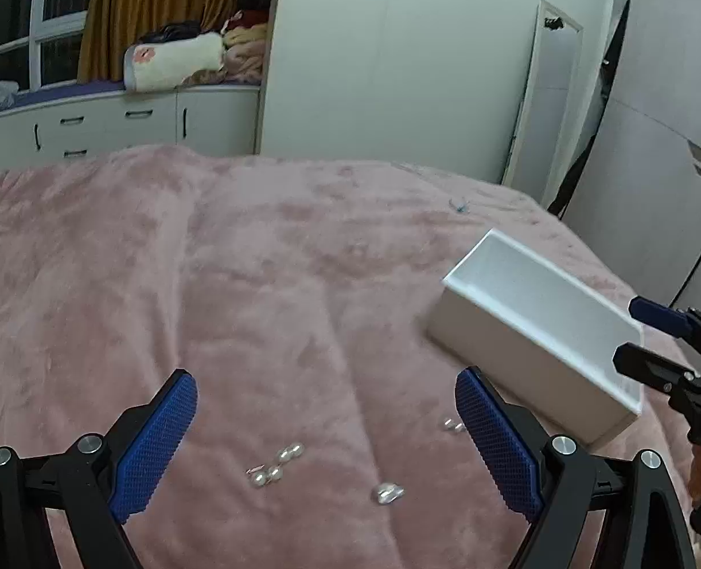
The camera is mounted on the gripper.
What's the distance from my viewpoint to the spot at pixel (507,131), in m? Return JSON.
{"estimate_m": 1.520}
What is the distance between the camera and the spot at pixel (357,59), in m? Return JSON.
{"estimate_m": 1.099}
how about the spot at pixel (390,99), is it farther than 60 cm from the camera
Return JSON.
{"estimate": true}
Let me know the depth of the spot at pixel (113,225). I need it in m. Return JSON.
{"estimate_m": 0.378}
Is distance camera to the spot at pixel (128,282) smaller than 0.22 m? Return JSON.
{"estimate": false}
